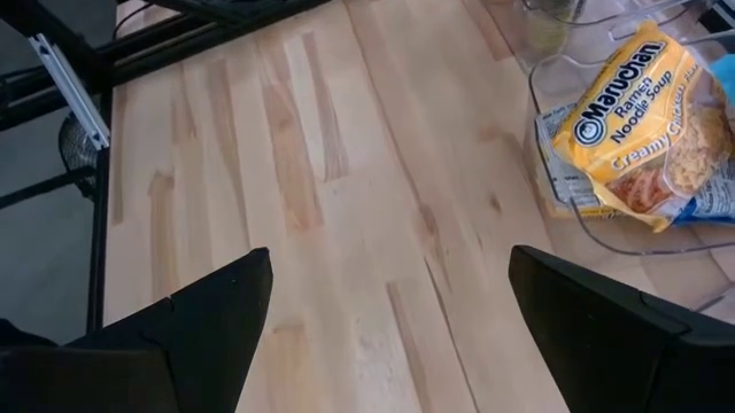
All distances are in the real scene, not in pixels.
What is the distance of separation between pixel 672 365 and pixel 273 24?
585 millimetres

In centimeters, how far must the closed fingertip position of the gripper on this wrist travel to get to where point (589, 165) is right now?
23.3

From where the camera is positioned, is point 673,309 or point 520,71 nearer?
point 673,309

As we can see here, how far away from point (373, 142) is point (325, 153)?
0.057 m

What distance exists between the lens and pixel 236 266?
91mm

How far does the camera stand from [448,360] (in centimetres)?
32.6

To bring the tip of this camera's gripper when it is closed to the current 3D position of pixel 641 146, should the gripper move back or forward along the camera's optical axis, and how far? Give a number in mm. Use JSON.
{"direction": "forward", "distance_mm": 157}

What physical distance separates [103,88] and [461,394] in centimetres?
62.6

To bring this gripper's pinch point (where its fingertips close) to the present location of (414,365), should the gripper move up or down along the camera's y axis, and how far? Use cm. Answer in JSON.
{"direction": "down", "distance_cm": 12.4}

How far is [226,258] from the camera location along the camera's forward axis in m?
0.411

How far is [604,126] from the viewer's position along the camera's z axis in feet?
0.889

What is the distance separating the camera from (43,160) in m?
1.758

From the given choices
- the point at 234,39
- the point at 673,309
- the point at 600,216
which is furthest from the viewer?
the point at 234,39

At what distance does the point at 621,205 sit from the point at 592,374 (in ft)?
0.814

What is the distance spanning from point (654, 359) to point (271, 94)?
487mm

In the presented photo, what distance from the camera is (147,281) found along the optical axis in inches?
16.62

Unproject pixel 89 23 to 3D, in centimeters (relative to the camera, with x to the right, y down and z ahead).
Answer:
(-40.2, -26.4, 53.9)

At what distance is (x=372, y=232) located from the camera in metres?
0.386

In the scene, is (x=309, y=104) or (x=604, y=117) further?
(x=309, y=104)

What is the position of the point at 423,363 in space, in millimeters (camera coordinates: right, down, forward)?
(52, 141, 330)

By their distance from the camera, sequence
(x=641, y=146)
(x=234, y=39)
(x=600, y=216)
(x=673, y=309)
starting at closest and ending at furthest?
(x=673, y=309), (x=641, y=146), (x=600, y=216), (x=234, y=39)

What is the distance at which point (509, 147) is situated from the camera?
0.388 m

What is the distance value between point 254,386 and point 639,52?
433 mm

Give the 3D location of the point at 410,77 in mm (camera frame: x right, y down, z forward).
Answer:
(55, -153, 449)

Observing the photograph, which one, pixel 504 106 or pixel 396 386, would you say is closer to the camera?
pixel 396 386

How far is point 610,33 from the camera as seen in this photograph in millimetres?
412

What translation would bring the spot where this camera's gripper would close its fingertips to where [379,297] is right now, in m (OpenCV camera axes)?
(0.004, 0.071, 0.250)
